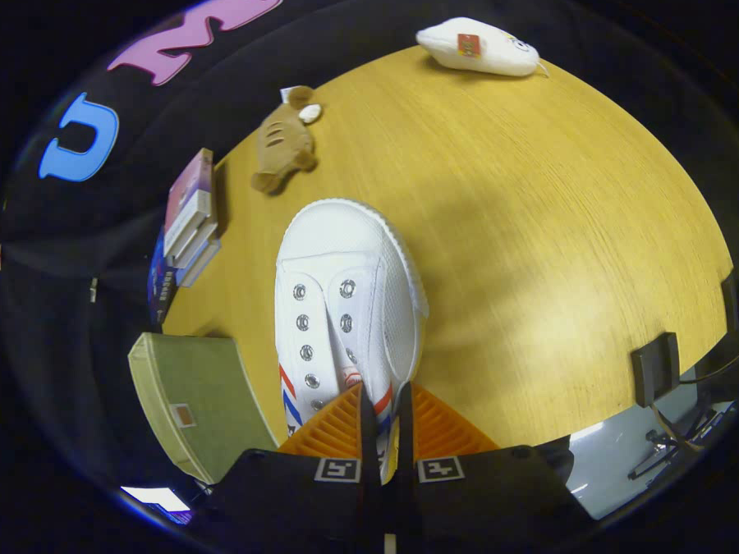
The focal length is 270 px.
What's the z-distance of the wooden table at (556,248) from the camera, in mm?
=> 213 mm
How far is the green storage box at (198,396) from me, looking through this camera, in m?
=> 0.299 m
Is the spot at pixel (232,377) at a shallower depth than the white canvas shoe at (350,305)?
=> No
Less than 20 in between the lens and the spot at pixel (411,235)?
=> Yes
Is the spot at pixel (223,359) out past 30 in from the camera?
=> No
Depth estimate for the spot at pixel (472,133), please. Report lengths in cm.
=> 27.9 cm
